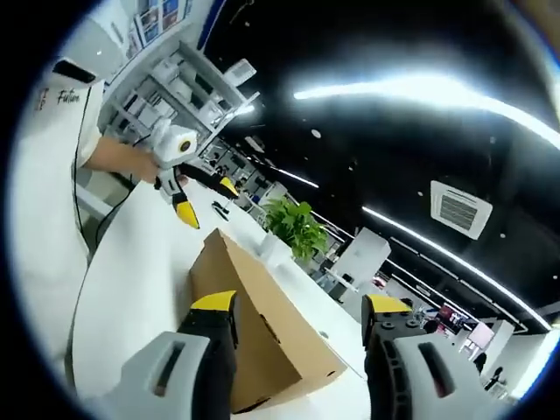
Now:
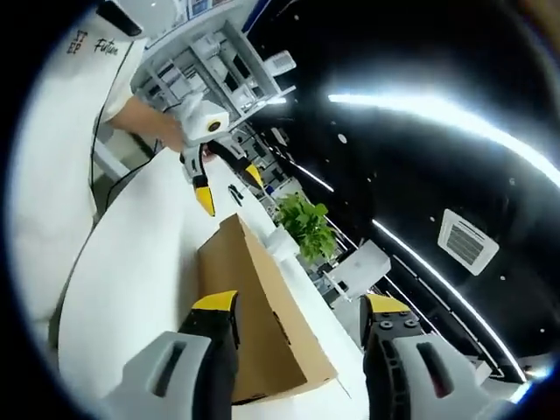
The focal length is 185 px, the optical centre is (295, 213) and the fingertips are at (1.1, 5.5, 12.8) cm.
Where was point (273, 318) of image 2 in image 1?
[261, 321]
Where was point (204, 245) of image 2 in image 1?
[193, 266]
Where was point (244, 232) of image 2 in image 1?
[227, 245]
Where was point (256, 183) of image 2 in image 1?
[234, 195]
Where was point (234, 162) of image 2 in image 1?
[209, 180]
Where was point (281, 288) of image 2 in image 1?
[275, 294]
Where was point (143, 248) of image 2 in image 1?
[136, 281]
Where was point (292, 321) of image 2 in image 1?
[288, 326]
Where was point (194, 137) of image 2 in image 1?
[168, 159]
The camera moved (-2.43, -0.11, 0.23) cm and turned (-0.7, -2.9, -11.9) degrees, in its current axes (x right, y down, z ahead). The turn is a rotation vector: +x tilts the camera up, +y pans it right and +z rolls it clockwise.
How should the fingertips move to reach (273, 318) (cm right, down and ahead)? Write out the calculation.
Same point in image 1: (261, 321)
Lens distortion: too large to triangulate
Depth by eye ≈ 15.8 cm
Right of the camera ≈ -2.1 cm
Down from the camera ≈ 10.2 cm
Offset = (right, down, depth) − fingertips = (-2.1, 10.2, 15.8) − (1.1, 5.5, 12.8) = (-3.2, 4.7, 3.0) cm
Between the fingers? no
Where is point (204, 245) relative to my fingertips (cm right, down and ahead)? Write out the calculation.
Same point in image 1: (193, 266)
Lens distortion: too large to triangulate
Depth by eye ≈ 31.9 cm
Right of the camera ≈ -17.4 cm
Down from the camera ≈ 6.2 cm
Offset = (right, down, depth) − fingertips = (-17.4, 6.2, 31.9) − (1.1, 5.5, 12.8) = (-18.5, 0.7, 19.1) cm
Between the fingers? no
